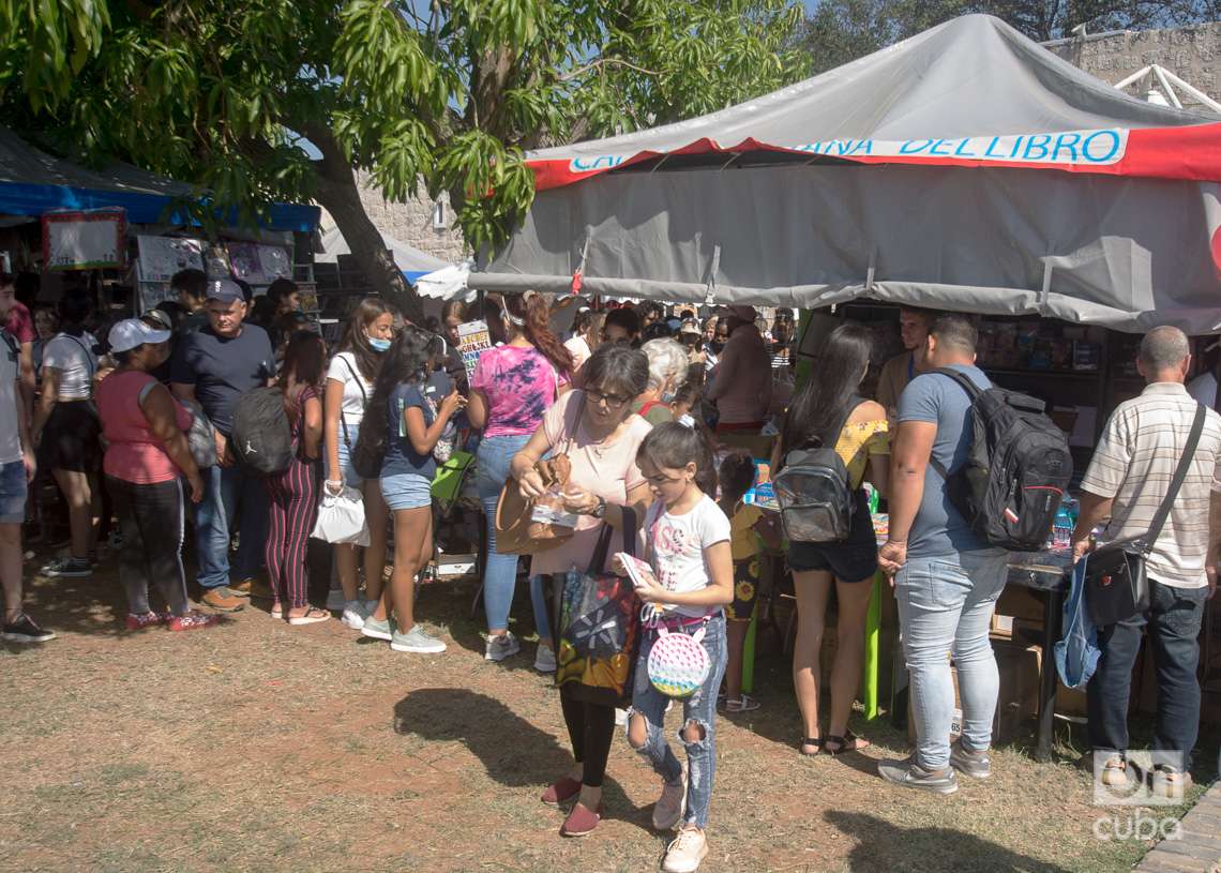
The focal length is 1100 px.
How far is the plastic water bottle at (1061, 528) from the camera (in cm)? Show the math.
Edges: (1066, 501), (1057, 549)
Actual size ~ 21.5 cm
Size in the image = sqrt((1066 - 1057)**2 + (549 - 501)**2) = 49 px
Distance from the camera = focal length * actual size / size in the image = 1100 * 21.5 / 49 = 482.7 cm
